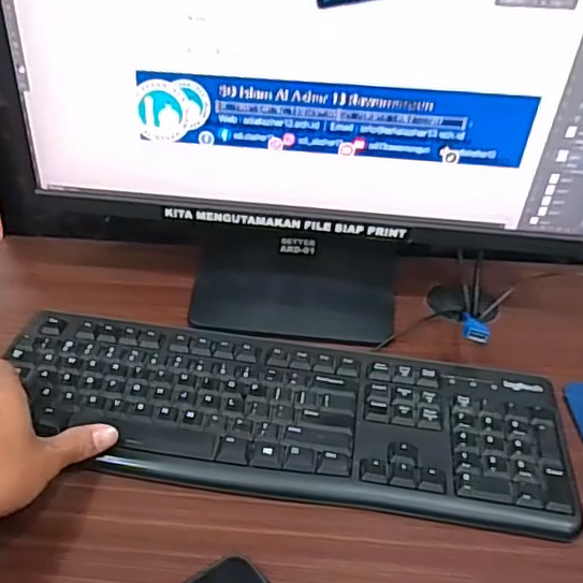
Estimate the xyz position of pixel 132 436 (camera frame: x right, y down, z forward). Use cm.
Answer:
(-11.8, 10.8, 44.5)

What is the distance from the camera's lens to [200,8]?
0.494 metres

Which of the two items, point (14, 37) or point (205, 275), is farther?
point (205, 275)

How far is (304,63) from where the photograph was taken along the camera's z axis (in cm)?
50.7

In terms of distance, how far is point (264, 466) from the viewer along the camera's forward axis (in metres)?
0.430

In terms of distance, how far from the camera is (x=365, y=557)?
1.286ft

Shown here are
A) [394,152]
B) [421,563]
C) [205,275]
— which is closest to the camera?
[421,563]

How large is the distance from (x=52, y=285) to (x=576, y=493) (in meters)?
0.523

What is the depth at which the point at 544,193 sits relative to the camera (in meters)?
0.550

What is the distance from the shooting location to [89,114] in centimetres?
54.0

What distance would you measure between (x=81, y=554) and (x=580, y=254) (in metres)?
0.614

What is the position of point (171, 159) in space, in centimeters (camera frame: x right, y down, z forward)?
(-10.6, -10.8, 55.7)

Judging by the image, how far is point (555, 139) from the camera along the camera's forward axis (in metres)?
0.527

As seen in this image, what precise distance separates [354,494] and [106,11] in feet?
1.304

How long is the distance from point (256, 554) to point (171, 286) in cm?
35.7

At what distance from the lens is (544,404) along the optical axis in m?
0.499

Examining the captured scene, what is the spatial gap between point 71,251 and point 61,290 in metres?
0.064

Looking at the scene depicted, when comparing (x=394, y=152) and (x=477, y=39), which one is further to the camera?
(x=394, y=152)

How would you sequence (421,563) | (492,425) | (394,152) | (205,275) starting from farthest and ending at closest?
(205,275) > (394,152) > (492,425) > (421,563)

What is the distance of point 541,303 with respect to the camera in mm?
608

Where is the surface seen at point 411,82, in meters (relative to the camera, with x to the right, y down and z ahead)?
(0.085, -0.150, 0.507)

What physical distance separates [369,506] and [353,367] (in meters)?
0.126

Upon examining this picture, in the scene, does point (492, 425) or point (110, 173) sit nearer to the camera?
point (492, 425)
